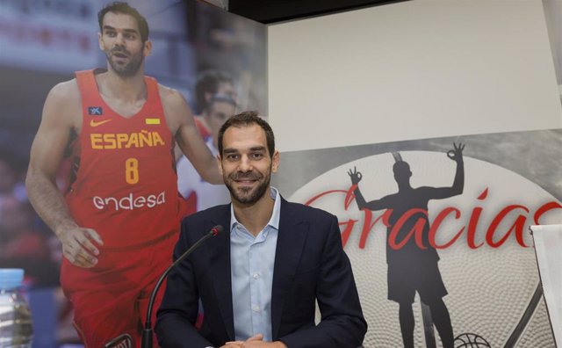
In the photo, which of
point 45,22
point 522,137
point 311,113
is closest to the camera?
point 45,22

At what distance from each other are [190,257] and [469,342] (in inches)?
62.5

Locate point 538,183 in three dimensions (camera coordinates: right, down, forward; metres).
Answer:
(1.33, 0.05, 2.60)

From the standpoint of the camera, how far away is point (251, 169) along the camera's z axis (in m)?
1.93

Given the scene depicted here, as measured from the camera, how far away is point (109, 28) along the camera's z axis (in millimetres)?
2482

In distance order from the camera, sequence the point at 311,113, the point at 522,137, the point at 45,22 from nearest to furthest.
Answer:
the point at 45,22 < the point at 522,137 < the point at 311,113

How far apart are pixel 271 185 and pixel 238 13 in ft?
3.99

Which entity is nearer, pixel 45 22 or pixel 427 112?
pixel 45 22

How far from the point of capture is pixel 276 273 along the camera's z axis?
185cm

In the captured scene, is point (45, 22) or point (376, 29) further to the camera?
point (376, 29)

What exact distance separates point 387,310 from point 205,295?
4.18ft

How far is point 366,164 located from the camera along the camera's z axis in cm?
297

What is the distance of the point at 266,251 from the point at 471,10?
1953 millimetres

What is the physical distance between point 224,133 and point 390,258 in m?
1.31

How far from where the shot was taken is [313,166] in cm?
309

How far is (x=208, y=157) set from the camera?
2887 millimetres

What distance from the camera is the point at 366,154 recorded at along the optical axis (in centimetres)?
298

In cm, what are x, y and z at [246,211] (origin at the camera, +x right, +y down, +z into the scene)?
(-14, 15, 200)

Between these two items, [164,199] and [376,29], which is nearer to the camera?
[164,199]

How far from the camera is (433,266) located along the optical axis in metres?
2.72

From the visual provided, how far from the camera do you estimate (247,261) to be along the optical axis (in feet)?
6.36

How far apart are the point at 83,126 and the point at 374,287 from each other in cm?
174

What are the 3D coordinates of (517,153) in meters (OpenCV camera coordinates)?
(1.25, -0.11, 2.65)
